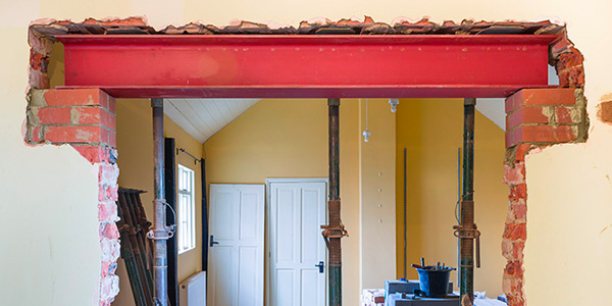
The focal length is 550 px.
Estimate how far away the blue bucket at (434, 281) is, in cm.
470.7
